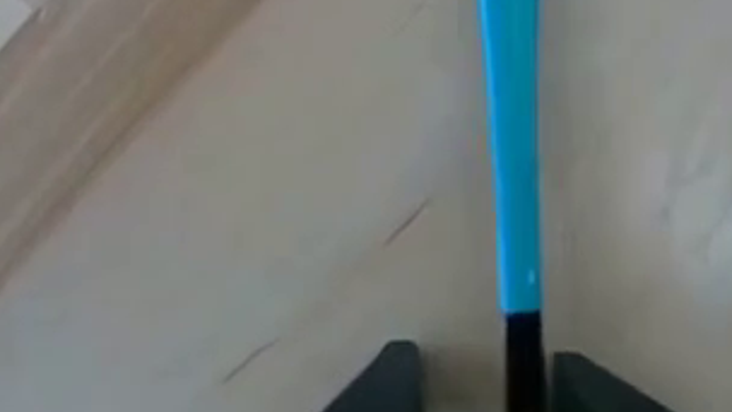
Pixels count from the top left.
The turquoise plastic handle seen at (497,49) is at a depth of 9.1 centimetres.
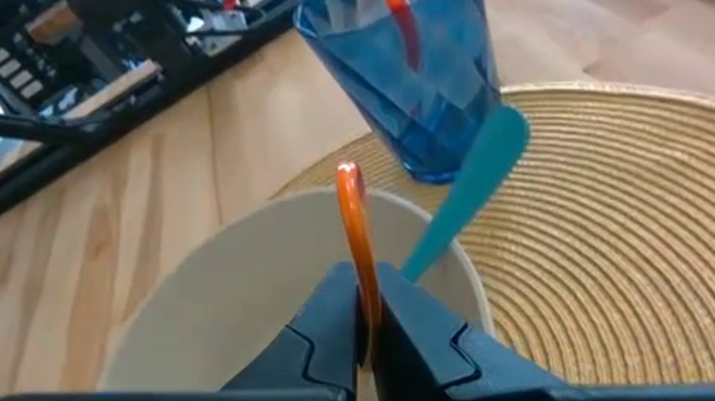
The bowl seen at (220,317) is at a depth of 24.7 centimetres.
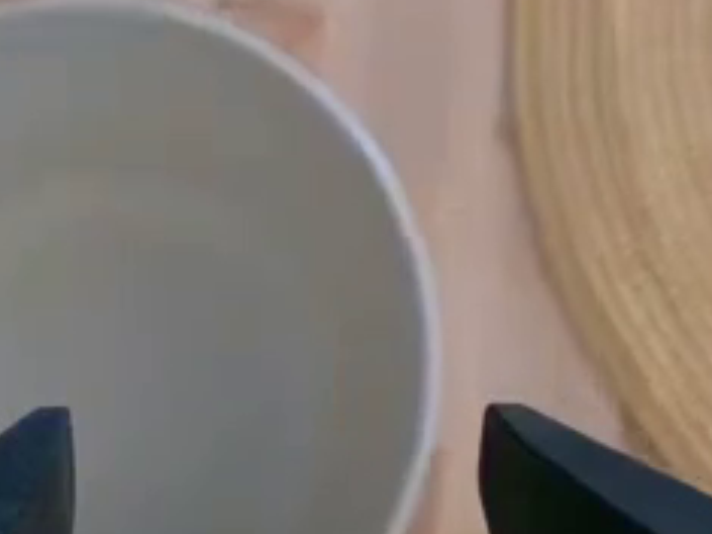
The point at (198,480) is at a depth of 26.1 centimetres.
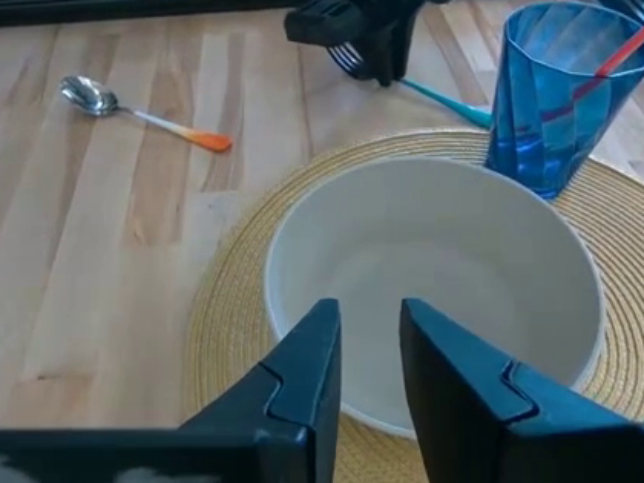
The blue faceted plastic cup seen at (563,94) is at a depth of 28.9 centimetres.
